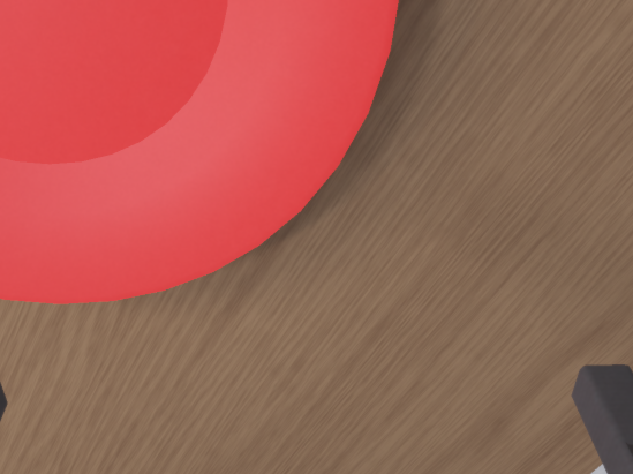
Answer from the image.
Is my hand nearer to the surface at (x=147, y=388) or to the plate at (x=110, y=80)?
The plate.
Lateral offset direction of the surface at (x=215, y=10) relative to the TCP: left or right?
Left.
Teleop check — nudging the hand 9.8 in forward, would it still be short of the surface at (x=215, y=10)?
No.
